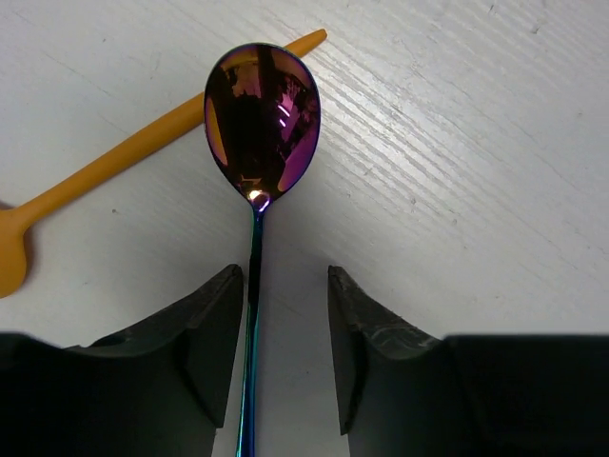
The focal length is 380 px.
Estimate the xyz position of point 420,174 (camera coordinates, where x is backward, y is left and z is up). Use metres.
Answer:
(-0.142, -0.047, 0.022)

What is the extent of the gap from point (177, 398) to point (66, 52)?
131 mm

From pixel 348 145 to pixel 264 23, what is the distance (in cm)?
5.2

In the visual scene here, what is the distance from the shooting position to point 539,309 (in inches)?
6.07

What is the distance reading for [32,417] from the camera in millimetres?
38

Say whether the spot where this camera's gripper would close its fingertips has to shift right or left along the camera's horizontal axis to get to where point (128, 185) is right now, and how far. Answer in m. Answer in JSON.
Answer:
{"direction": "left", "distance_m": 0.060}

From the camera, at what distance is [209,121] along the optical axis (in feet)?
0.399

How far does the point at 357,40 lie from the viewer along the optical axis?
0.435 feet

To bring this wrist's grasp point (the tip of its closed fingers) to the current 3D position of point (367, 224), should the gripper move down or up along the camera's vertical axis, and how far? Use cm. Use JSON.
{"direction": "up", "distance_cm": 2.0}

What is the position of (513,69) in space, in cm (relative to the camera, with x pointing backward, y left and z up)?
(-13.4, -7.8, 5.9)

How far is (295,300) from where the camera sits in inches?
6.04

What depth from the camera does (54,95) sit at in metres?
0.137

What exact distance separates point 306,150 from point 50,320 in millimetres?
130

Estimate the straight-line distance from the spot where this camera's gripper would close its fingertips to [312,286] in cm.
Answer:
1.3

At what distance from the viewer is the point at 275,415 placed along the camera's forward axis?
16.5 cm

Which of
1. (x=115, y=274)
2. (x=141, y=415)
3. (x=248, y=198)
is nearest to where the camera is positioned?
(x=141, y=415)

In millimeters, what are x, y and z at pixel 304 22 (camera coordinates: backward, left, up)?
(-131, -2, 74)

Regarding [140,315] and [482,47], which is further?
[140,315]

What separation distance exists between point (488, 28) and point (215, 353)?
14.2 cm

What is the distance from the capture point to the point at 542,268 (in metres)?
0.150

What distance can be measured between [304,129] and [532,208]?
97 millimetres

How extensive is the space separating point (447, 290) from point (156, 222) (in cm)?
12.0

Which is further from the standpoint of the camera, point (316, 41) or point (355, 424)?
point (316, 41)

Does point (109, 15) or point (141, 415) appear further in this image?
point (109, 15)

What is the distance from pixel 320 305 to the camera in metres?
0.154

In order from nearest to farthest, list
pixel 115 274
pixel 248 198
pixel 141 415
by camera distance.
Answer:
pixel 141 415 < pixel 248 198 < pixel 115 274

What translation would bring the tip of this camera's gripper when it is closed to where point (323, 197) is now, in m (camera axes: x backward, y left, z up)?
(0.005, -0.015, 0.030)
